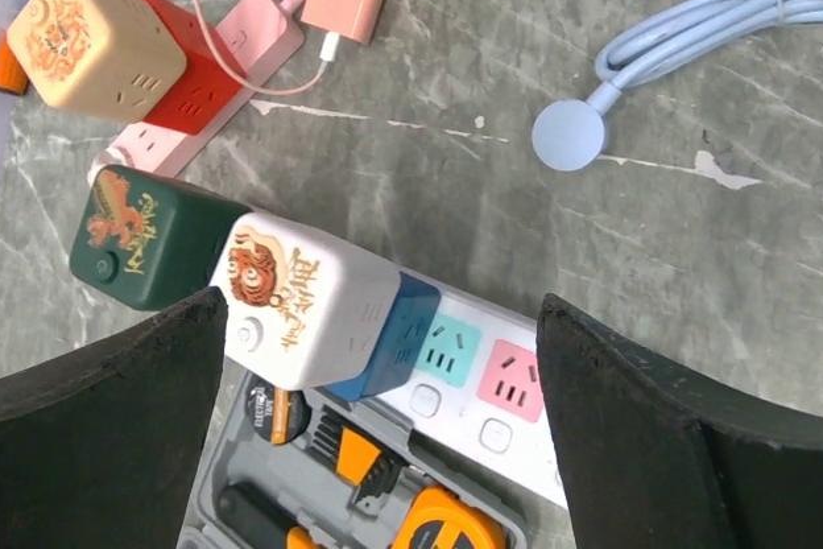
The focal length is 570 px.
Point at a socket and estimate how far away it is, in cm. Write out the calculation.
Location: (509, 389)
Opposite edges: (505, 409), (530, 351)
Size in pixels = √((530 - 505)² + (409 - 351)²) = 63 px
Actual size ≈ 3.3 cm
Depth = focal length × actual size / size in pixels = 570 × 3.3 / 63 = 29.9 cm
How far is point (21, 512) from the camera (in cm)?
6.9
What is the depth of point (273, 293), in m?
0.218
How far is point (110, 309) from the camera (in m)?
0.458
